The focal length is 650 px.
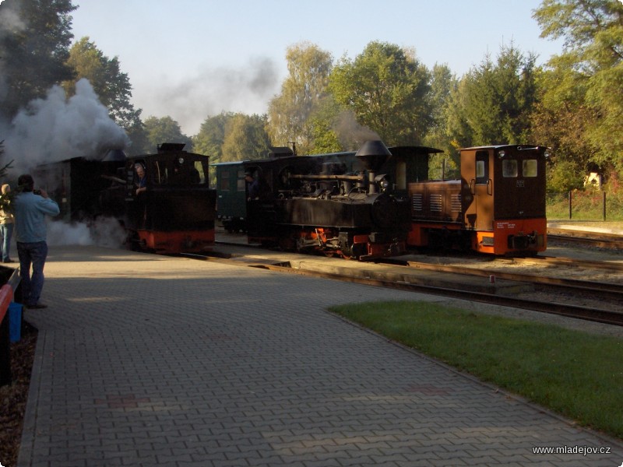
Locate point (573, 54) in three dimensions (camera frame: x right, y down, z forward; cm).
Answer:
(1361, -932, 3391)

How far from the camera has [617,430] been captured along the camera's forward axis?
16.2 ft

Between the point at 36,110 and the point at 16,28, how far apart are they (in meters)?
7.29

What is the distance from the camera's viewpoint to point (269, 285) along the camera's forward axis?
12.0m

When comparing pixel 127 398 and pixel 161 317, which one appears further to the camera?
pixel 161 317

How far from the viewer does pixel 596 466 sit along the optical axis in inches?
172

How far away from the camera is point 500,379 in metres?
6.23

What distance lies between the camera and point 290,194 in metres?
19.2

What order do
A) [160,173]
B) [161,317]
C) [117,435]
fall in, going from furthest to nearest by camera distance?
[160,173] > [161,317] > [117,435]

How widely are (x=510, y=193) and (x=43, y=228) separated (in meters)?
12.2

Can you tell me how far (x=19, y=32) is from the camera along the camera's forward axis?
1215 inches

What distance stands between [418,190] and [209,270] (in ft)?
27.8

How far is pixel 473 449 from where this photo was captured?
462 centimetres

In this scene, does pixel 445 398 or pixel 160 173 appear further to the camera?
pixel 160 173

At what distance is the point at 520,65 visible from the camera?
44.9 m

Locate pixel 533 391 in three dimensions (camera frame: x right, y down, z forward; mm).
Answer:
(2002, 1425, 5902)

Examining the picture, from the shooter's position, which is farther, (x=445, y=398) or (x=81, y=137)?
(x=81, y=137)

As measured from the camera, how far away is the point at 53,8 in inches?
1569

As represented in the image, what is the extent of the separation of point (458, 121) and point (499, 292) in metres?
36.8

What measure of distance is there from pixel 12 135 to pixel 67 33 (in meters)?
25.4

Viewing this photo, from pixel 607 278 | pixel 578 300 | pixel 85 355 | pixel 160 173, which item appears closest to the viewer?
pixel 85 355

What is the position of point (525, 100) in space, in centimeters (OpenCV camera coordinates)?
(1439, -899, 4397)

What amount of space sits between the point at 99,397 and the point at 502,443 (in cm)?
331
